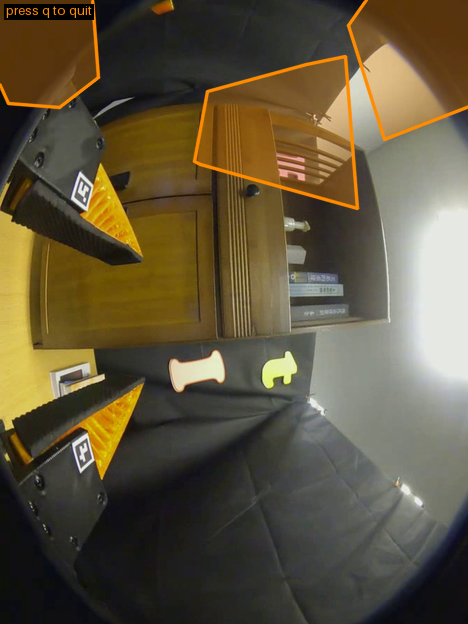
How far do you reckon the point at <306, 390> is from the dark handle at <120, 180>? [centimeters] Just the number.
157.9

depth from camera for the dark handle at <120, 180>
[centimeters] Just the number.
34.0

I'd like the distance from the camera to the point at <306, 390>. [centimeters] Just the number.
141.8

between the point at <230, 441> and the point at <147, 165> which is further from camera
point at <230, 441>

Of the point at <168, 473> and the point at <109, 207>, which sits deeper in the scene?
point at <168, 473>

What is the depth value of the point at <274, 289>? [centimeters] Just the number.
42.9

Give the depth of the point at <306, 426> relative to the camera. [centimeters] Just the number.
103.6

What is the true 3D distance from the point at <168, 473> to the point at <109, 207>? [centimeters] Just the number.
95.7

